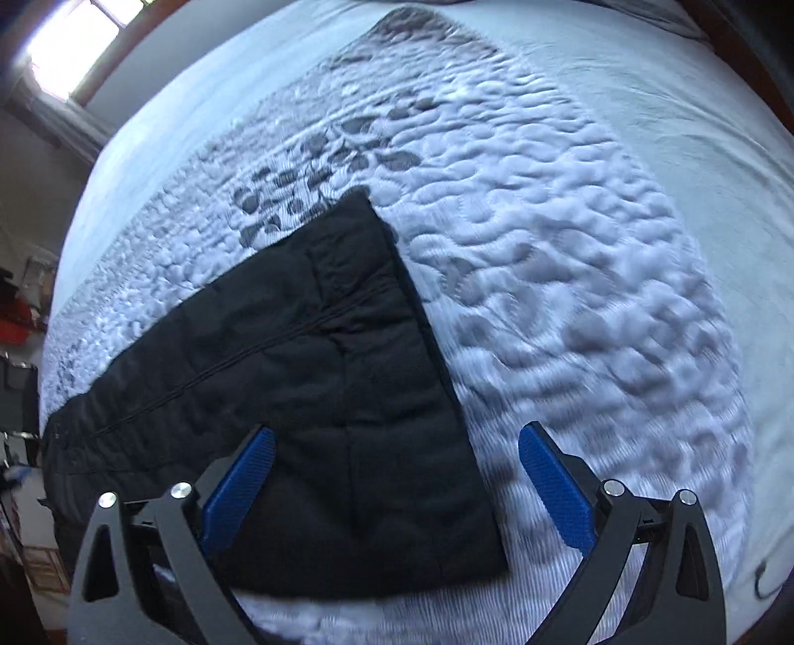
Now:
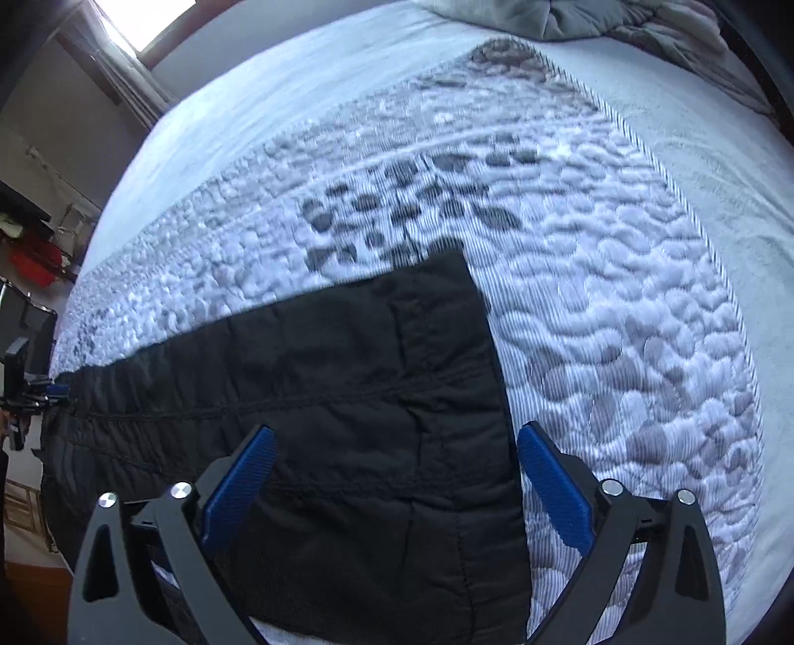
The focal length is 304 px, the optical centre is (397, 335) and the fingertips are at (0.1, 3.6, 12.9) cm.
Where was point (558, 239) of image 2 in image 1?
[458, 165]
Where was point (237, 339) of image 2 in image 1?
[187, 321]
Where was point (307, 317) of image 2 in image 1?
[240, 283]
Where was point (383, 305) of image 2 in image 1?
[301, 254]
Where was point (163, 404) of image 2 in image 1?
[136, 402]
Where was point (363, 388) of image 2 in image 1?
[290, 327]
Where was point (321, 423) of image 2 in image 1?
[259, 369]
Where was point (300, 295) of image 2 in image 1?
[235, 267]
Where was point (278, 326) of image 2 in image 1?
[217, 298]
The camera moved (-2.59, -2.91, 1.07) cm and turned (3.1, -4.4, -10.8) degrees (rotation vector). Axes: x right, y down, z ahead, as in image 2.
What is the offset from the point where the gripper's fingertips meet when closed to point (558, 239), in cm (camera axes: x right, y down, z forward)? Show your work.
Match in image 1: (458, 165)
Lens distortion: too large to triangulate
Depth ≈ 15.2 cm
Right of the camera ≈ 9.4 cm
Down from the camera ≈ -5.6 cm
Offset = (right, down, depth) - fingertips = (9.4, -5.6, 15.2) - (0.1, 3.6, 12.9) = (9.3, -9.2, 2.3) cm
Between the fingers? no
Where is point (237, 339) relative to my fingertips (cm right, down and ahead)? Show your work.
Match in image 1: (187, 321)
Lens distortion: too large to triangulate
Depth ≈ 17.9 cm
Right of the camera ≈ -10.4 cm
Down from the camera ≈ 0.2 cm
Offset = (right, down, depth) - fingertips = (-10.4, 0.2, 17.9) - (0.1, 3.6, 12.9) = (-10.5, -3.4, 5.0) cm
Between the fingers? no
